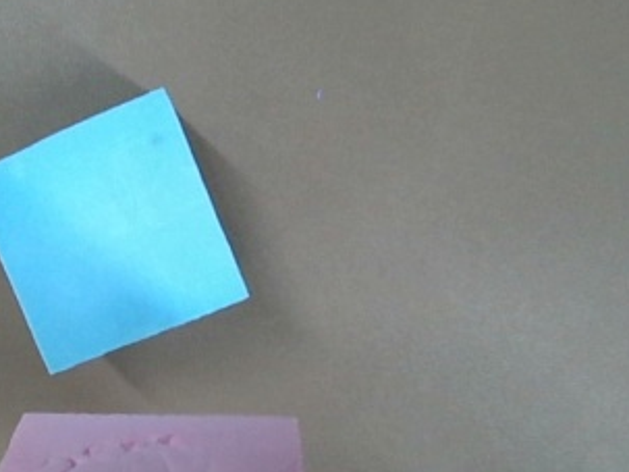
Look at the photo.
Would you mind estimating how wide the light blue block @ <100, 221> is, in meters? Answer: Approximately 0.059 m
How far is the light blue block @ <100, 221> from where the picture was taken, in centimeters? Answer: Approximately 21.9 cm
